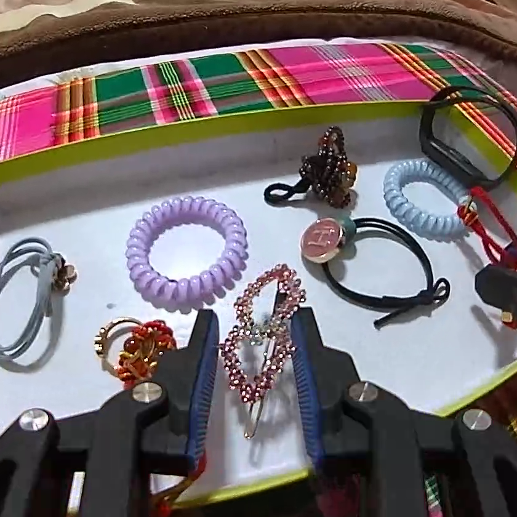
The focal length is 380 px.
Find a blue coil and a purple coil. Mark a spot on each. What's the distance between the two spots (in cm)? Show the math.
Blue coil: pixel (430, 225), depth ≈ 17.3 cm
Purple coil: pixel (191, 292), depth ≈ 14.4 cm
Difference across the image ≈ 11.5 cm
Depth difference = 17.3 - 14.4 = 2.9 cm
Total distance = √(difference across the image² + depth difference²) = √(11.5² + 2.9²) = 11.9 cm
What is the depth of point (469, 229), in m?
0.180
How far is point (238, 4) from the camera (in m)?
0.406
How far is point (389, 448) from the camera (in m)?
0.060
